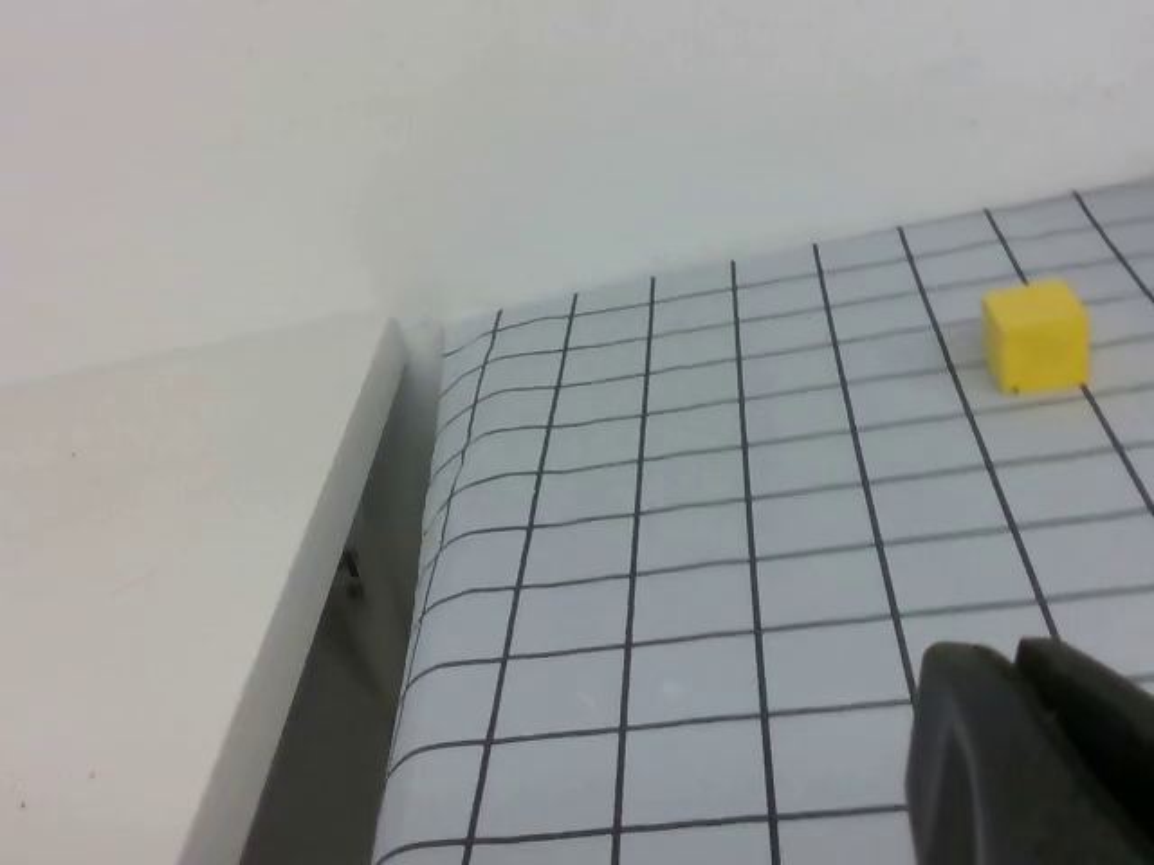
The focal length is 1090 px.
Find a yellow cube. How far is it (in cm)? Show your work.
Position in the image: (1035, 336)
Edge pixels: (1036, 283), (1036, 393)
Apparent size = 393 - 283 = 110 px
Actual size ~ 4.8 cm
Depth = focal length * actual size / apparent size = 1090 * 4.8 / 110 = 47.6 cm
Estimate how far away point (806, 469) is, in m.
0.470
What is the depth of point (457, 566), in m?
0.476
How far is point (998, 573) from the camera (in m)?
0.391
